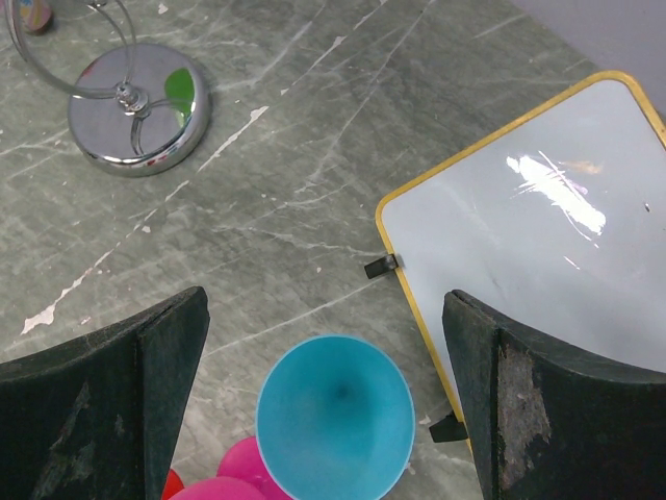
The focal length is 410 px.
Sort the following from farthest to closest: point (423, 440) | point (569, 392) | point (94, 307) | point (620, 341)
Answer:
point (94, 307), point (423, 440), point (620, 341), point (569, 392)

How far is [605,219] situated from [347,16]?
13.41 inches

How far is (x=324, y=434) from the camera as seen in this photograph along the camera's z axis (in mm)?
269

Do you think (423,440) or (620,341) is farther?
(423,440)

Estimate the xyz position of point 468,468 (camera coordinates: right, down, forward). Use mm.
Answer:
(110, 189, 347)

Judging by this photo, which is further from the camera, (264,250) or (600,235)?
(264,250)

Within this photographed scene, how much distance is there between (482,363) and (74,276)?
0.415m

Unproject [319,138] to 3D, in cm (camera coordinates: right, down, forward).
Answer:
(-2.1, -11.1, 41.9)

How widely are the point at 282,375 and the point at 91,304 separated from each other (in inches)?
10.62

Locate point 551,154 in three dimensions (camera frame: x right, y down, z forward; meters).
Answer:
(0.149, -0.065, 0.287)

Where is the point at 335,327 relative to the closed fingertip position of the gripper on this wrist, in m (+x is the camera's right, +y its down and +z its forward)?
(-0.002, 0.057, 0.228)

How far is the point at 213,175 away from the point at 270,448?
28.6cm

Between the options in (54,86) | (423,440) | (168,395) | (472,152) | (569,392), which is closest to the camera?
(569,392)

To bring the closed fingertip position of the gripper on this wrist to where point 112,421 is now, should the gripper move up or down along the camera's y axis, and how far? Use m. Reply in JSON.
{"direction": "down", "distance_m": 0.019}

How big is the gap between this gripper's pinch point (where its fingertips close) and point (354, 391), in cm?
18.2

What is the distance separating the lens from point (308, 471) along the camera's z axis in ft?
0.727

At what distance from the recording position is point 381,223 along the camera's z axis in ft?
1.198

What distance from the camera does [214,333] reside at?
38.0 cm

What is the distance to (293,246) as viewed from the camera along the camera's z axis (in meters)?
0.395

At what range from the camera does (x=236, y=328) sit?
1.249 ft

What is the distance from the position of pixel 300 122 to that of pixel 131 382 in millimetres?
368

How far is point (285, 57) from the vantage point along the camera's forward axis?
0.441 meters

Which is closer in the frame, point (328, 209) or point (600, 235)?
point (600, 235)

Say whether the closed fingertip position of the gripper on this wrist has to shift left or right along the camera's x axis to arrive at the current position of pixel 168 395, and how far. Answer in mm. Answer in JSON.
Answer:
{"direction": "left", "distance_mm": 44}

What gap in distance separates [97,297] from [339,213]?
0.815 ft

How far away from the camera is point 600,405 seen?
6.3 cm

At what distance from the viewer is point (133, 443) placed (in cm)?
9.3
